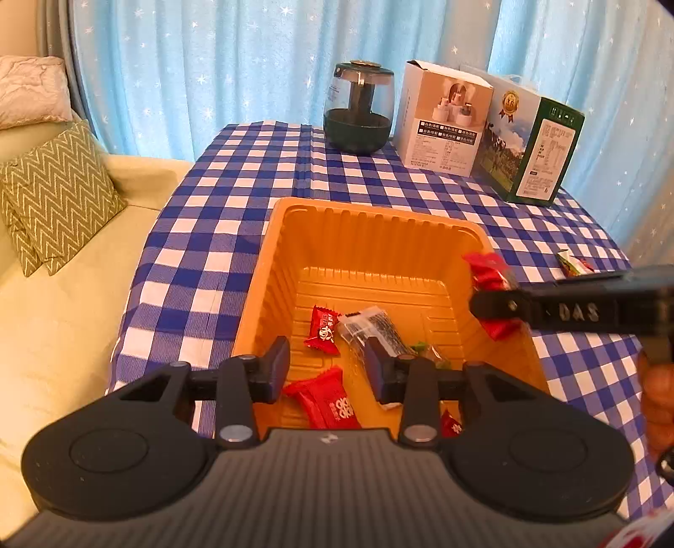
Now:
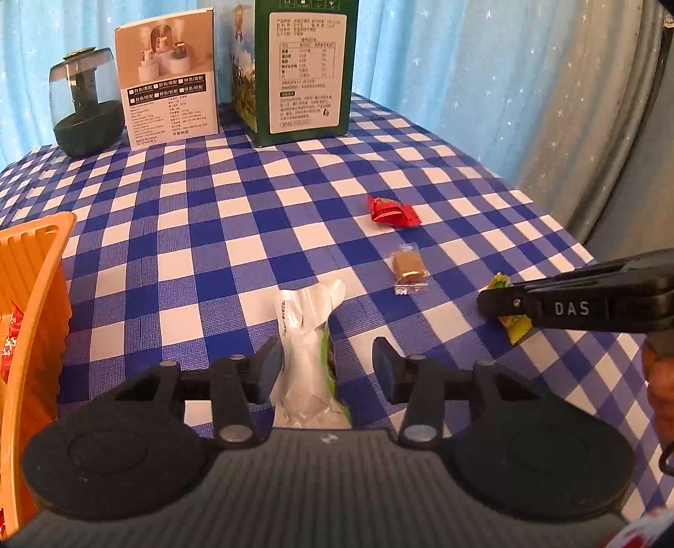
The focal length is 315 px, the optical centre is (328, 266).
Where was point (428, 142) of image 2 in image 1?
[592, 225]
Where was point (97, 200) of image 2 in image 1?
[411, 204]
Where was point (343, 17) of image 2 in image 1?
[574, 132]
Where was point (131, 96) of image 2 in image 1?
[421, 126]
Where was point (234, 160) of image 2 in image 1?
[499, 208]
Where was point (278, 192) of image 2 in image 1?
[535, 242]
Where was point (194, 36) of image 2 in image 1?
[479, 103]
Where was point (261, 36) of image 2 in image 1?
[534, 131]
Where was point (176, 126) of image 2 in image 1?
[444, 162]
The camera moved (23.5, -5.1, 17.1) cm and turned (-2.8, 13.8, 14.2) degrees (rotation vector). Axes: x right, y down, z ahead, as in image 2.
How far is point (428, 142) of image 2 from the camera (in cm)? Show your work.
Same point in image 1: (592, 225)
Lens distortion: too large to triangulate
Depth ≈ 40.5 cm
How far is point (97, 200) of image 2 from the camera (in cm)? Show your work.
Same point in image 1: (411, 204)
Lens distortion: too large to triangulate
Depth ≈ 26.6 cm
